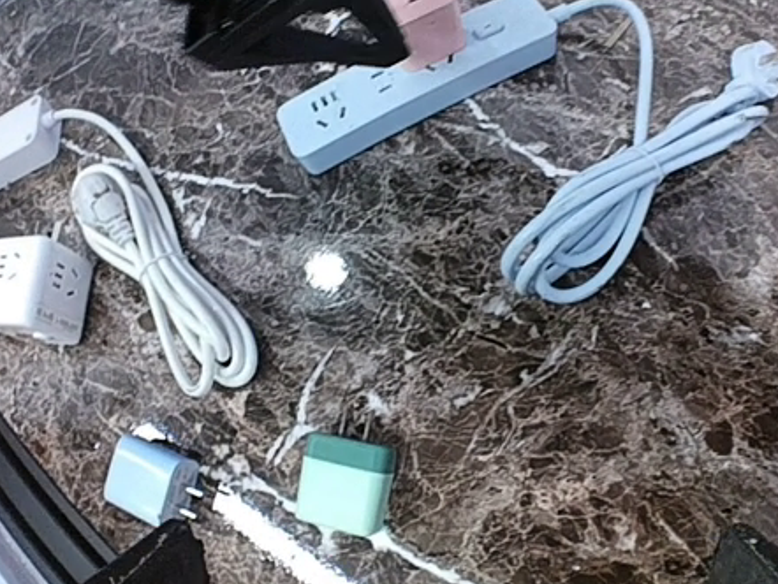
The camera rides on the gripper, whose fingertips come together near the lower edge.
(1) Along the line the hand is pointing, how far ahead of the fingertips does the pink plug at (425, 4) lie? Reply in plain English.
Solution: The approach depth from the fingertips to the pink plug at (425, 4) is about 27.0 cm.
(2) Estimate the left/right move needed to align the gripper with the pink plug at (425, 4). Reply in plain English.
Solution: The lateral offset of the pink plug at (425, 4) from the gripper fingertips is 1.9 cm to the left.
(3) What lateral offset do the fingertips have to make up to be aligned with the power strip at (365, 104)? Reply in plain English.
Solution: The sideways correction needed to align the end effector with the power strip at (365, 104) is 5.4 cm to the left.
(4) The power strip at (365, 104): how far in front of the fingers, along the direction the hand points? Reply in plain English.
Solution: Along the tool axis, the power strip at (365, 104) sits beyond the tool tip by 27.9 cm.
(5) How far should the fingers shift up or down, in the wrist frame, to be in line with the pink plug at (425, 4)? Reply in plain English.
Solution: For the arm to point straight at the pink plug at (425, 4), its up/down shift in the gripper's own frame is 8.0 cm up.
